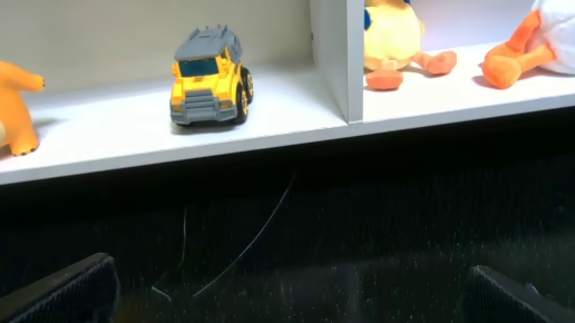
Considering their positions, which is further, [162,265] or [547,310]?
[162,265]

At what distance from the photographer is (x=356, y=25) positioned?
0.879ft

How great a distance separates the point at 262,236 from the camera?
1.079 ft

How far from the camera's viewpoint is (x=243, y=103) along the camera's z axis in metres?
0.316

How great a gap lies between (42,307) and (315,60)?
393 mm

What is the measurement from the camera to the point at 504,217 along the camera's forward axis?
319 mm

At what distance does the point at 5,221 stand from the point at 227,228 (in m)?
0.264

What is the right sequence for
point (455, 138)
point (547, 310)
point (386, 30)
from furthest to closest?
point (455, 138), point (386, 30), point (547, 310)

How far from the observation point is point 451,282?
0.878 ft

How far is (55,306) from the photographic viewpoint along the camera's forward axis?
0.072 m

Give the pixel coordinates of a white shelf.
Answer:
[329,38]

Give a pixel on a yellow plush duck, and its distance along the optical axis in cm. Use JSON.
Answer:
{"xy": [396, 27], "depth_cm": 34.4}

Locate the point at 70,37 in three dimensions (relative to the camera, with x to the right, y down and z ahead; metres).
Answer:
(-0.257, -0.147, 0.418)

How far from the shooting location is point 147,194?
40.4 centimetres

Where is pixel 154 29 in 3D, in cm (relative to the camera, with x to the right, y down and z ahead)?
(-15.7, -15.5, 42.1)

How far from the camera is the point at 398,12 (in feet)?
1.133

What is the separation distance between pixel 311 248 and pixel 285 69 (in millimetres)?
216

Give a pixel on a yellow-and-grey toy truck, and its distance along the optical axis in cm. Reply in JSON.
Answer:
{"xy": [210, 77], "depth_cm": 29.2}

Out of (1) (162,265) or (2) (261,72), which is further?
(2) (261,72)

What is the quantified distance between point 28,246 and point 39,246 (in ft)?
0.043
